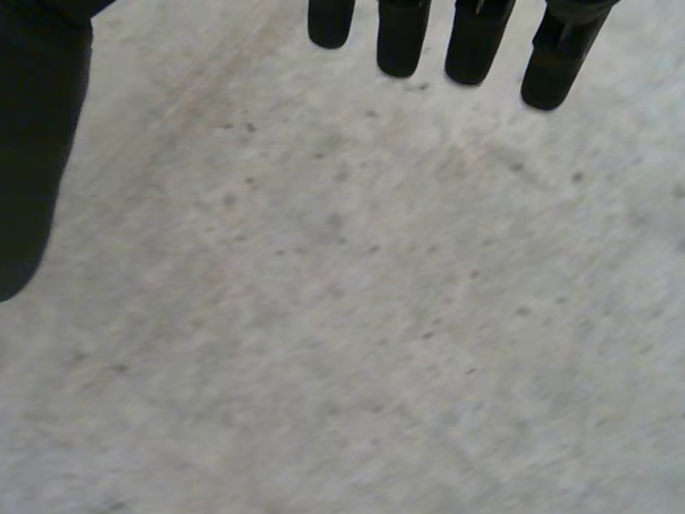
how far away is the spot at [576, 119] from the camera in this shot
[millimeters] A rough figure will do.
558 mm
I want to know how far the spot at [312, 136] is from the camera. [millimeters] A rough figure will do.
524 mm
what depth is the spot at [185, 314] at
[millimeters] A rough figure will do.
479 mm
Depth estimate for the spot at [128, 66], please. [millimeters] A rough figure will do.
515 mm
Would you say the spot at [87, 146] lies more than 1000 mm from where the camera is?
no
